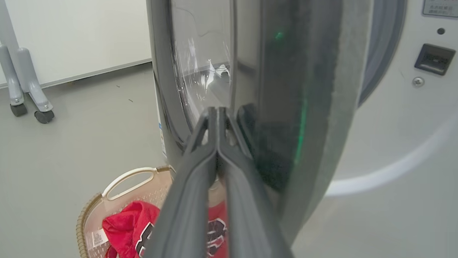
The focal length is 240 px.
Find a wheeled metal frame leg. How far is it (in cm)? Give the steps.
Location: (45, 115)
Opposite edges: (22, 47), (47, 122)
Apparent size = sqrt((47 - 22)^2 + (122 - 47)^2) = 79 px
True size ≈ 29.6 cm
Depth = focal length * true size / apparent size = 240 * 29.6 / 79 = 89.9 cm
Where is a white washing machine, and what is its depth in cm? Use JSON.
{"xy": [420, 208], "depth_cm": 20.9}
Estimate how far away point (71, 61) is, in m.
1.00
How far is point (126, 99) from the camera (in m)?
1.05
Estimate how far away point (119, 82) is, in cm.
119.7
